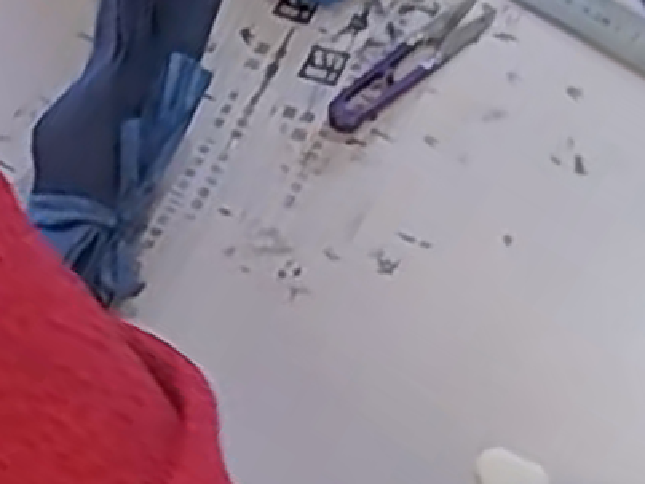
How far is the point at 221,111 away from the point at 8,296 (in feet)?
0.922

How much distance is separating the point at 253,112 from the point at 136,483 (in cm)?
28.6

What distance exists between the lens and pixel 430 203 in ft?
1.803

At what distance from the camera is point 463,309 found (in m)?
0.521

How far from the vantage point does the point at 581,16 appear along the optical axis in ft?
1.943

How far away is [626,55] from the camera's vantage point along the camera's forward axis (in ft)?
1.896

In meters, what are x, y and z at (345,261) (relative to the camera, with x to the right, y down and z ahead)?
(0.011, 0.009, 0.540)

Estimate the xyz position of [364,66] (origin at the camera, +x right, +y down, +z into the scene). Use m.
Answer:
(0.022, -0.088, 0.596)

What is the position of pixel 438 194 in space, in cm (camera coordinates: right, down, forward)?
(5.5, -2.2, 55.2)

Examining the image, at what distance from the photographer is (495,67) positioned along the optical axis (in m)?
0.585

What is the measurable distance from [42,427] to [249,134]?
0.281m

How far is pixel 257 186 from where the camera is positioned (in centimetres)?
56.8

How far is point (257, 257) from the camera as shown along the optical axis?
54.9cm

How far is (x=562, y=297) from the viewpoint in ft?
1.704

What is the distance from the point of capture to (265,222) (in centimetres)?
55.7
